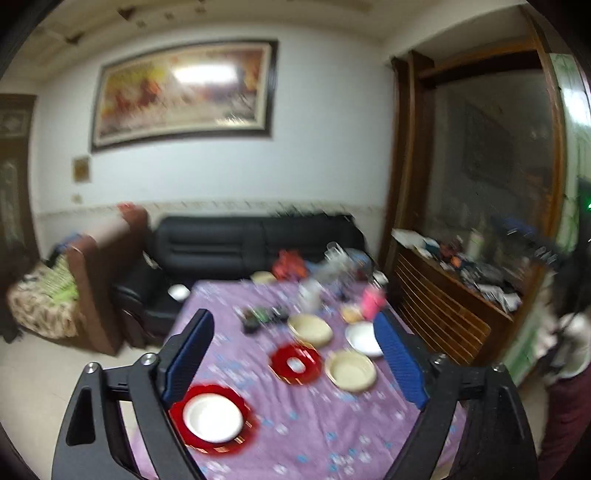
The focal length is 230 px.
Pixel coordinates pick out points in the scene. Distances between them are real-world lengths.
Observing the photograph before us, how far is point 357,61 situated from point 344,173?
1.220 m

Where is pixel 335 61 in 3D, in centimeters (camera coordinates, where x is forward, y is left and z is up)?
(159.4, -39.1, 177.7)

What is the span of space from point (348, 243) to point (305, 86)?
1492mm

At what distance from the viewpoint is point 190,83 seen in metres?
1.477

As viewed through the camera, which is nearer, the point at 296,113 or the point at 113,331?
the point at 113,331

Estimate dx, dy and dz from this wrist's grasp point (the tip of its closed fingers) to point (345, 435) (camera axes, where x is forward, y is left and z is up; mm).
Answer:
(283, -127, -430)

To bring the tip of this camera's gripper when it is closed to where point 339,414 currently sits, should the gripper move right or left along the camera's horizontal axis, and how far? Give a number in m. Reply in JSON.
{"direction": "right", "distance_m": 0.119}

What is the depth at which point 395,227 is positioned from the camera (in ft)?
6.166

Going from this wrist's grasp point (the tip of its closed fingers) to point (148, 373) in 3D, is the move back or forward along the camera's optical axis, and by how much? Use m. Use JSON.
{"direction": "back", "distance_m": 0.068}

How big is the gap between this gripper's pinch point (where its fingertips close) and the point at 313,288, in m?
0.783

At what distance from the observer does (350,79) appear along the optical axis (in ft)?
5.515

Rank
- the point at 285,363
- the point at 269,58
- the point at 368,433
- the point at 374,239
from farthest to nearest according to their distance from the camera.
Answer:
1. the point at 374,239
2. the point at 269,58
3. the point at 285,363
4. the point at 368,433

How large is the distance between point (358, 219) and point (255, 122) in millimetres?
1339

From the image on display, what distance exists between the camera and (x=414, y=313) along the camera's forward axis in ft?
4.709

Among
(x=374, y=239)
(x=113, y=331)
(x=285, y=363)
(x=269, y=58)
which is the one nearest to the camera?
(x=285, y=363)

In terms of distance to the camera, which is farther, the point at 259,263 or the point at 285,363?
the point at 259,263

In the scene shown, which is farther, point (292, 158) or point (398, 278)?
point (292, 158)

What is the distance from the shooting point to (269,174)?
1918mm

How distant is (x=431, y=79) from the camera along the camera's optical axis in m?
1.220

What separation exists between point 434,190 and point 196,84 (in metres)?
2.245

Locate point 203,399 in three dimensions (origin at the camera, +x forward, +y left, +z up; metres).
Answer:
(0.434, 0.222, -0.370)

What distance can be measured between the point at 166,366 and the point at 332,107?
2.198m

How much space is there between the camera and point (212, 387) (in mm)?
478

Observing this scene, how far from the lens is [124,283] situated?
1.278m

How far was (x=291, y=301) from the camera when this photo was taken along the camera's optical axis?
96.7 cm

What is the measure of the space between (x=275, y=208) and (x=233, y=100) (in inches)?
42.29

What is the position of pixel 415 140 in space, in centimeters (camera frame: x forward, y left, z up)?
(150.1, -98.1, 87.2)
